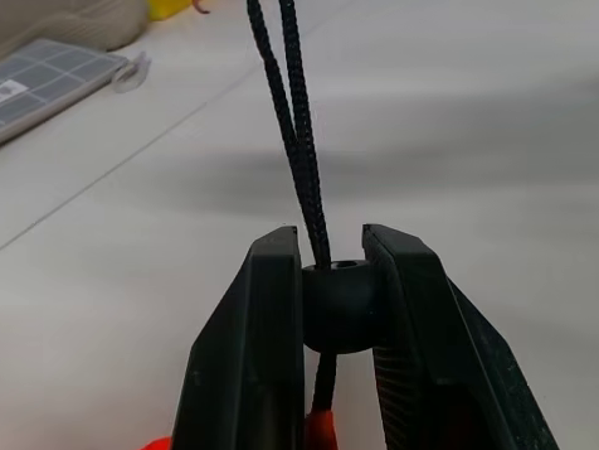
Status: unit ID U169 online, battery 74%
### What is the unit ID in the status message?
U169

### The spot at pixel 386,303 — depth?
~3.2 inches

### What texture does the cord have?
Braided or woven

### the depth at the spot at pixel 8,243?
~9.8 inches

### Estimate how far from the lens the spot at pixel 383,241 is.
~3.5 inches

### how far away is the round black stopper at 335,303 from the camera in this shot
~3.2 inches

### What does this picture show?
A close-up of two black gripper jaws holding a small round black piece with a dark cord running through it, above a pale surface with a few items in the background.

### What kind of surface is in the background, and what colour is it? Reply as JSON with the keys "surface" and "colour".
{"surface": "smooth flat surface with a thin seam line", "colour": "white or light grey"}

